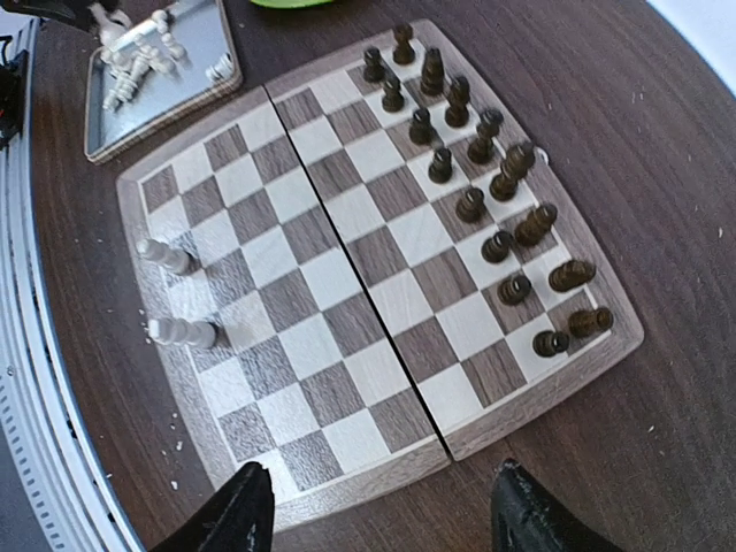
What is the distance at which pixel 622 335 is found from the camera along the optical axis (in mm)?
207

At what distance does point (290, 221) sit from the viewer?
0.784 feet

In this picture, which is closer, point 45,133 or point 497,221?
point 497,221

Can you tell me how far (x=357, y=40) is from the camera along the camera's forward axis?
0.979ft

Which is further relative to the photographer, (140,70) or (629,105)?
(140,70)

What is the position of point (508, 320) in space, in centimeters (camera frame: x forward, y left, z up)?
(21.5, -7.8, -2.7)

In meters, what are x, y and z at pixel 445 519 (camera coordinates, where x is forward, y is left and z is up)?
(0.216, -0.046, -0.159)

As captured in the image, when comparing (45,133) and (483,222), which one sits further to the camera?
(45,133)

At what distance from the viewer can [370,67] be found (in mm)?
244

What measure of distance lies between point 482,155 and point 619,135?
14.1 centimetres

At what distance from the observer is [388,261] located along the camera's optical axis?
0.228m

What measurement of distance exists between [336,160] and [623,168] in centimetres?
21.9

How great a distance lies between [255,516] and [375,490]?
0.464 ft

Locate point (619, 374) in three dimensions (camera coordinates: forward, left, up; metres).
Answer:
(0.224, -0.167, -0.069)

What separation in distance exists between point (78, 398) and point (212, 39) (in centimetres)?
35.3

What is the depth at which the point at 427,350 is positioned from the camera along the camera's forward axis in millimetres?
215

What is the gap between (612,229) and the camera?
0.245 metres

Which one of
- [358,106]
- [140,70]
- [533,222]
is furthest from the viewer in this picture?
[140,70]

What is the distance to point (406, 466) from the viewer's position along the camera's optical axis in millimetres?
202

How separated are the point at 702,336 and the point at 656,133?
17.1cm

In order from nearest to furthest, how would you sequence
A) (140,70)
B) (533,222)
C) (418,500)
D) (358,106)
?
(533,222)
(418,500)
(358,106)
(140,70)

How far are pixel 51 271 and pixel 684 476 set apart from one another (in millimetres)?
565

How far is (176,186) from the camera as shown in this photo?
0.254m
